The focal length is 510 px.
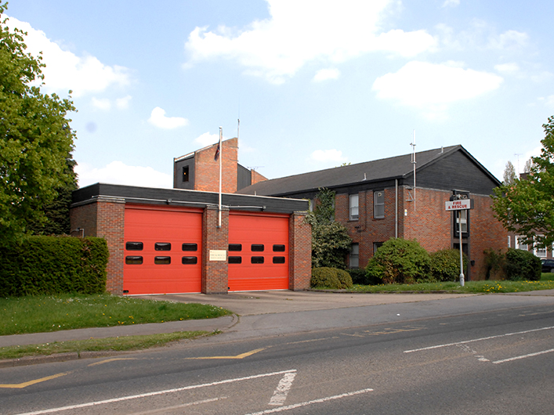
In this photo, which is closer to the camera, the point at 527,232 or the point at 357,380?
the point at 357,380

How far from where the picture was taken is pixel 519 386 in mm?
6950

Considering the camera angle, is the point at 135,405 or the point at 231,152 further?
the point at 231,152

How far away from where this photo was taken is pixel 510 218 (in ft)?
108

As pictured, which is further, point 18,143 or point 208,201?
point 208,201

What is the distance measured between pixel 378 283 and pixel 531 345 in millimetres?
19634

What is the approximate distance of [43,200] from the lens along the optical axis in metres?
16.0

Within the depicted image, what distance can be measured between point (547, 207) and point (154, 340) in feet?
91.8

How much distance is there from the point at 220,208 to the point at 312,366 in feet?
51.5

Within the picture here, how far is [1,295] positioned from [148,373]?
1184 cm

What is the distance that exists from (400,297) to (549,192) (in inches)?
693

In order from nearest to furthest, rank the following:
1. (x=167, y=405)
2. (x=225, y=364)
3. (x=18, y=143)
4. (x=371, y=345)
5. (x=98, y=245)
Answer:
(x=167, y=405) < (x=225, y=364) < (x=371, y=345) < (x=18, y=143) < (x=98, y=245)

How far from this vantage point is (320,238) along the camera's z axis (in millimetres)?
32841

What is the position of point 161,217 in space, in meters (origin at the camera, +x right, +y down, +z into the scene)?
(-5.14, 0.43, 22.61)

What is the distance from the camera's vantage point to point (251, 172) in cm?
5578

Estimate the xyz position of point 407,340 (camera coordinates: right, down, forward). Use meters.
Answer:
(2.77, 2.81, 10.79)

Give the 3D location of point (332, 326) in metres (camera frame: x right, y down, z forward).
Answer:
(1.42, 3.05, 13.01)

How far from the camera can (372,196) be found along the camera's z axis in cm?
3182

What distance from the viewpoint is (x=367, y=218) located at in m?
32.0

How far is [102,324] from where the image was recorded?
40.8 feet

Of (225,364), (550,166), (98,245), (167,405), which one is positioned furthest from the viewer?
(550,166)

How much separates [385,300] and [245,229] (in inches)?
327

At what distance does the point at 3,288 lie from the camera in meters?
17.3
